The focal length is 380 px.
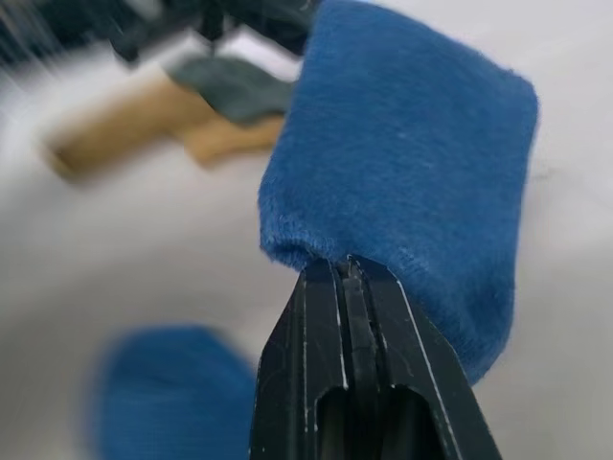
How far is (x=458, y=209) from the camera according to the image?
0.385ft

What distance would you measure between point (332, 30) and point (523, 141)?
80mm

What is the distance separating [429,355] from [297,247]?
0.155 feet

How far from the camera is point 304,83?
0.400 ft

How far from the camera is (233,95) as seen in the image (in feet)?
1.143

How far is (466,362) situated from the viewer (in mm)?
103

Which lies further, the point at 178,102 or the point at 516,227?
the point at 178,102

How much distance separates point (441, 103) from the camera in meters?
0.128

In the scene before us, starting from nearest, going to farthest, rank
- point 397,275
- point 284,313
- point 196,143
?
1. point 284,313
2. point 397,275
3. point 196,143

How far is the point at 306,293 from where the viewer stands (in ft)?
0.241

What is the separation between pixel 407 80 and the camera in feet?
0.418

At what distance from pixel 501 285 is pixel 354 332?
0.073m

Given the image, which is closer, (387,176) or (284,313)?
(284,313)

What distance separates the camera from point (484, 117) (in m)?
0.133

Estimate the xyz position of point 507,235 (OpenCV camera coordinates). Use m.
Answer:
(0.068, 0.002, 0.125)

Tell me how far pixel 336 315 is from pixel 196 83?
362 millimetres

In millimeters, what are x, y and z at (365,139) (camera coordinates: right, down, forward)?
(20, -28, 118)

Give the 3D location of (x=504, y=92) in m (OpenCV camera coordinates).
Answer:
(0.075, -0.051, 0.139)

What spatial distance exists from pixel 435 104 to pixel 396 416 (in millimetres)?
104

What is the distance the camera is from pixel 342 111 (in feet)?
0.392

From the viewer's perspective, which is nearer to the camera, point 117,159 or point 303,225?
point 303,225

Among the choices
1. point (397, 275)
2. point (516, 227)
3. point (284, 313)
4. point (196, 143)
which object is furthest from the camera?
point (196, 143)

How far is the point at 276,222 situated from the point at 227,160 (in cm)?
21.8
